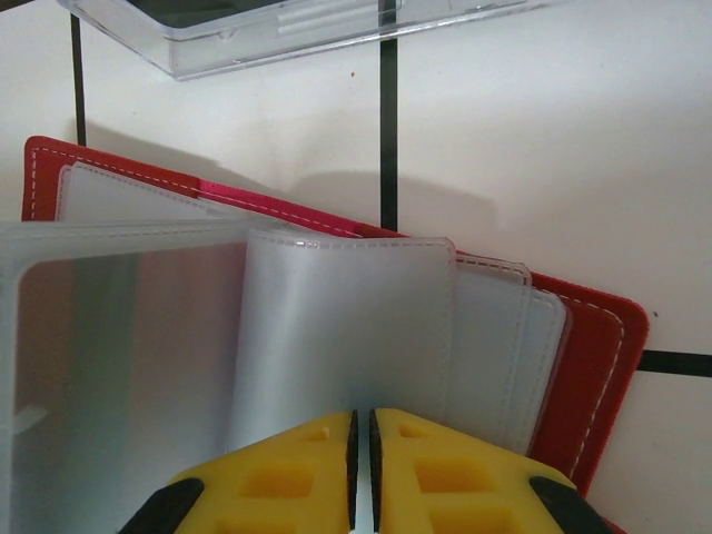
Prompt: What's the distance from my viewpoint to the surface at x=198, y=170 in cm? Tell me briefly.
Response: It's roughly 11.7 centimeters from the lens.

Prompt: For this image, determine the depth of the red cover @ x=601, y=356. I need it in cm. Tell me briefly.
Response: That's 7.9 centimeters.

Prompt: From the camera, how far is the surface at x=233, y=208 in cm? Tell me briefly.
Response: Close to 10.5 centimeters.

Prompt: the surface at x=381, y=183 further than 18 centimeters from cam
Write 1 for yes and 0 for no.
Response: 0

Prompt: Taking the surface at x=56, y=335 as the closer one, how much farther is the surface at x=211, y=270 in cm? Tell me briefly.
Response: 2.7 centimeters farther.

Prompt: Measure how much further back the surface at x=130, y=139 is relative to the surface at x=409, y=135. I need it in cm. Tell me briefly.
Response: 3.2 centimeters, approximately.

Prompt: Now find how far the red cover @ x=601, y=356 is from the surface at x=381, y=183. I need it in cm. Tell me briefly.
Response: About 5.5 centimeters, straight-line.

